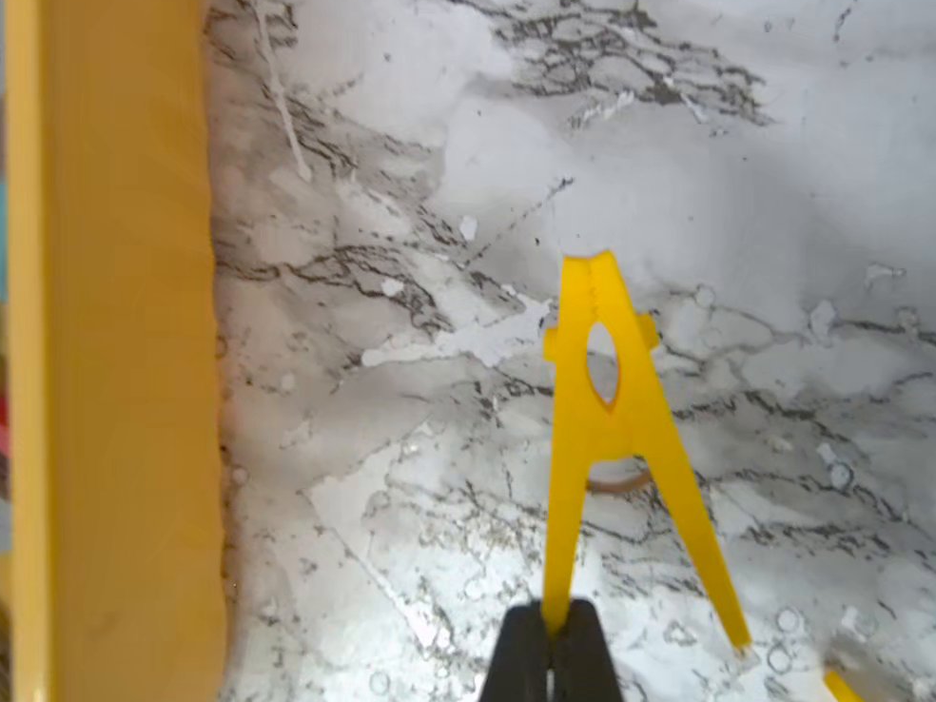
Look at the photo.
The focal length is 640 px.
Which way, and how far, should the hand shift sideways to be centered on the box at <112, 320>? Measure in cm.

About 7.8 centimeters left, I think.

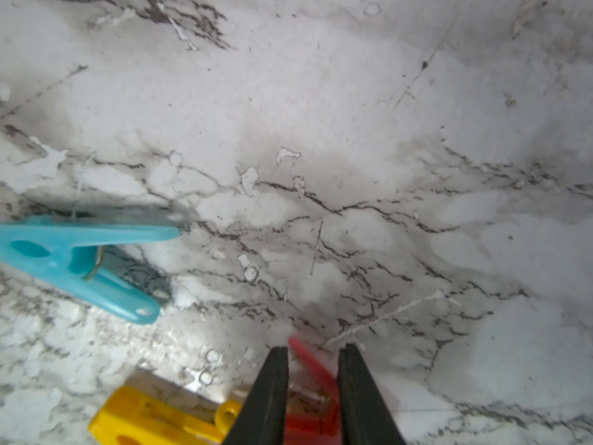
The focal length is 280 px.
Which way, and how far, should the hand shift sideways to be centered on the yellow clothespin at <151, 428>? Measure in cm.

About 5.4 centimeters left, I think.

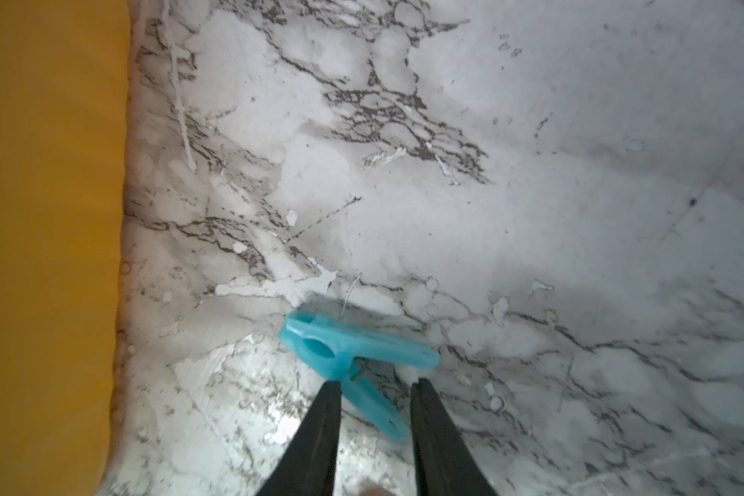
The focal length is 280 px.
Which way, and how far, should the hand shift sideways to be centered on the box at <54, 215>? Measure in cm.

About 9.3 centimeters left, I think.

